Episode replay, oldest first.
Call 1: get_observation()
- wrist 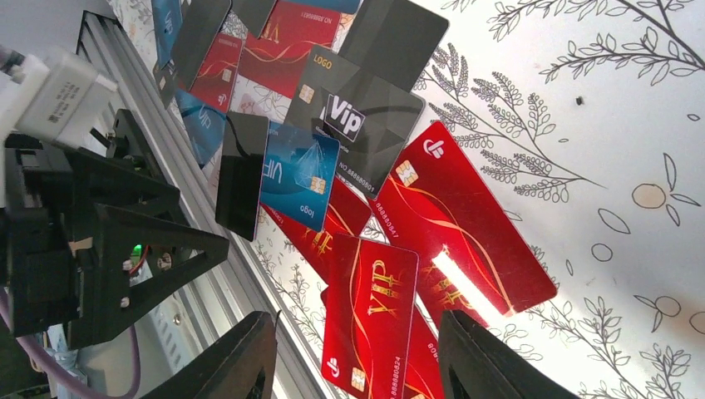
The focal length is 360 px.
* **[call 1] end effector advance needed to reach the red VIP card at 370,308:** 2.8 in.
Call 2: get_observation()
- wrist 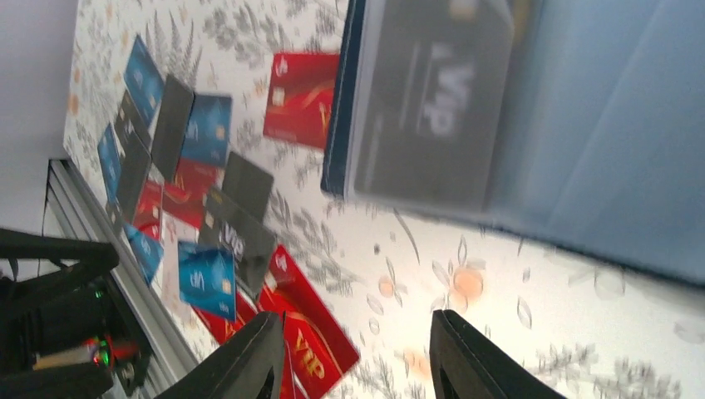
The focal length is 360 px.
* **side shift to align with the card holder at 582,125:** Right: 3.0 in.
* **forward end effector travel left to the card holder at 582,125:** 2.1 in.
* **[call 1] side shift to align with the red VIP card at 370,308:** Right: 0.2 in.
